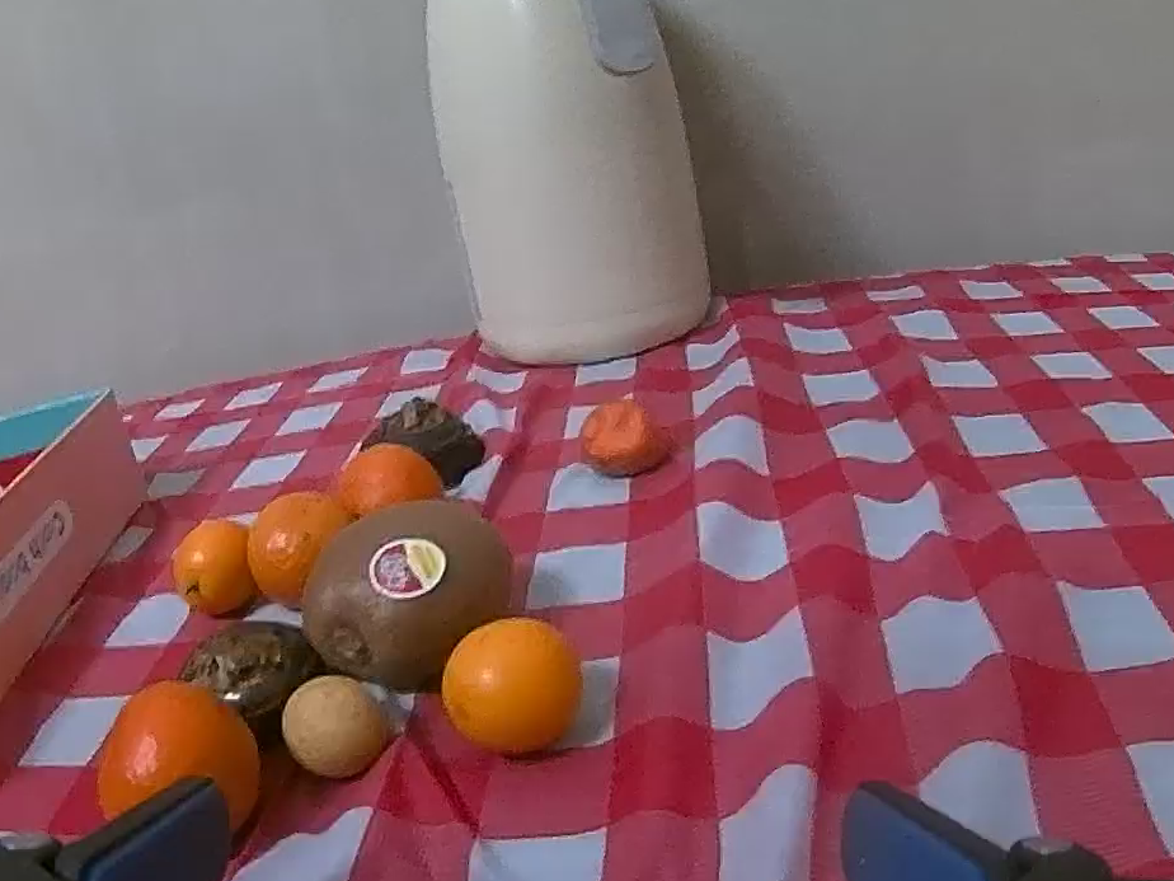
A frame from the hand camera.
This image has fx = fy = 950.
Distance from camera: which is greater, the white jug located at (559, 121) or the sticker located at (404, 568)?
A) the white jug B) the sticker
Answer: A
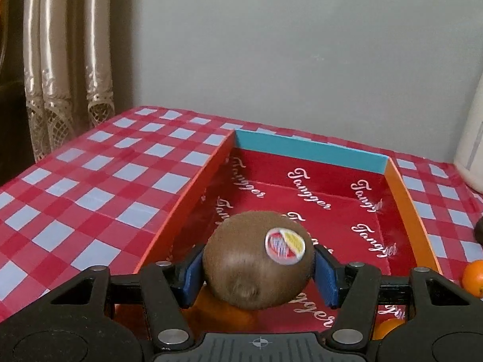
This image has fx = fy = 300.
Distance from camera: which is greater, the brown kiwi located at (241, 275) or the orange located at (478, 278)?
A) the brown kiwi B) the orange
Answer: B
